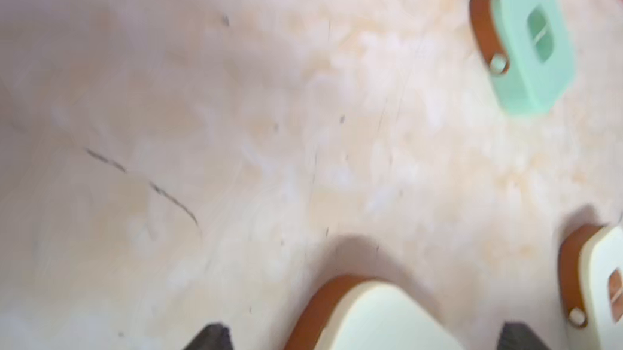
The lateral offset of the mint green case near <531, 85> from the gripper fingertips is 0.13 meters right.
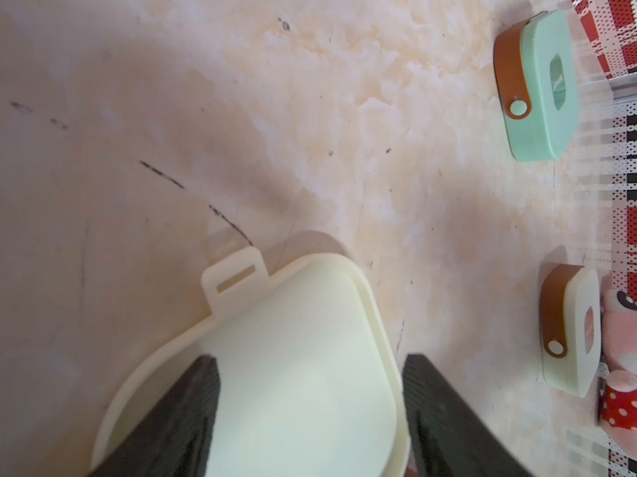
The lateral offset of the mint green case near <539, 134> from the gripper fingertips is 0.18 meters right.
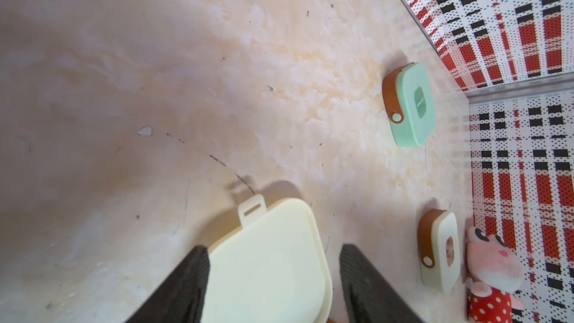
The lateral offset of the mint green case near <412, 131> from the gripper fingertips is 0.19 meters right.
